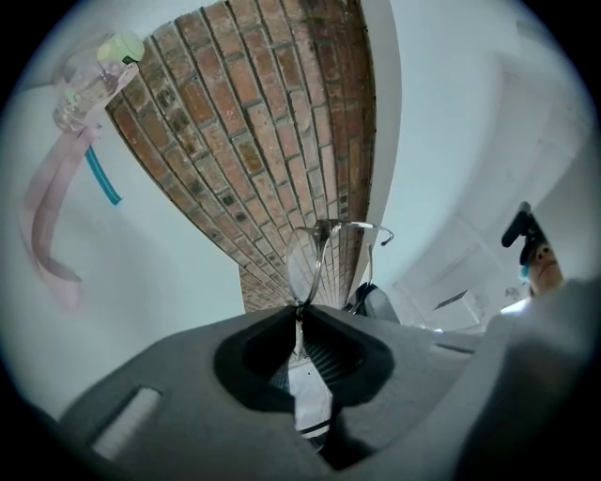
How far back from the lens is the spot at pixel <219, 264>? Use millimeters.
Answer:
484 millimetres
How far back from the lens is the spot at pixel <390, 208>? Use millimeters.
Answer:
570 millimetres
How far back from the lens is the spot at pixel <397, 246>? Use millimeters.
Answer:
997 millimetres
